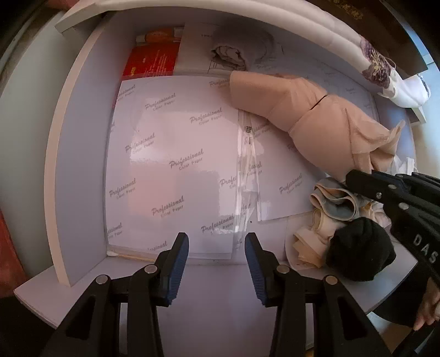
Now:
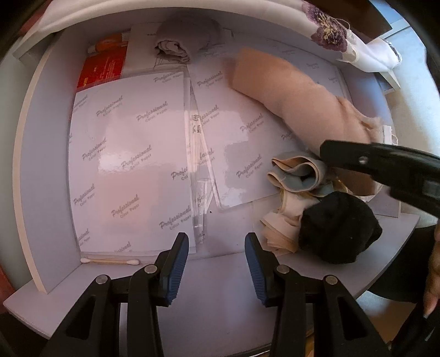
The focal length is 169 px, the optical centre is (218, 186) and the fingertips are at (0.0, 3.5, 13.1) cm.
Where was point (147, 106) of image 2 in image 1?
[201, 109]
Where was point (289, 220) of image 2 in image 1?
[321, 239]
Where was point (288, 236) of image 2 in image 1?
[318, 252]
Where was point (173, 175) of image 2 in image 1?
[221, 182]
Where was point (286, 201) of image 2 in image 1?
[322, 223]
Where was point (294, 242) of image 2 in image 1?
[321, 258]
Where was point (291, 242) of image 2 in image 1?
[319, 258]
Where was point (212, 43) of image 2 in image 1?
[266, 56]
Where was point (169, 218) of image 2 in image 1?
[212, 223]
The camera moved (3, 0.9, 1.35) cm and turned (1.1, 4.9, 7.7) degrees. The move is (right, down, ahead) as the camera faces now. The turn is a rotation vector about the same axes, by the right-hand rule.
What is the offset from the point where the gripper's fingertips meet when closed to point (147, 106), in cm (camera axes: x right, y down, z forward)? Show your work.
Match in image 1: (201, 109)
Lens distortion: too large to triangulate
Estimated depth ~ 14.4 cm
Right of the camera ~ -7.0 cm
Down from the camera ~ -7.9 cm
Offset = (right, down, depth) - fingertips = (-7.0, -7.9, 14.4) - (0.0, 3.5, 13.1) = (-7.0, -11.4, 1.3) cm
Between the fingers? no
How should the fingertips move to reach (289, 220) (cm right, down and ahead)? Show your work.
Match in image 1: (321, 239)
Lens distortion: too large to triangulate
Estimated depth ~ 14.6 cm
Right of the camera ~ 6.7 cm
Down from the camera ~ 3.3 cm
Offset = (right, down, depth) - fingertips = (6.7, 3.3, 14.6) - (0.0, 3.5, 13.1) = (6.7, -0.2, 1.5) cm
Between the fingers? no
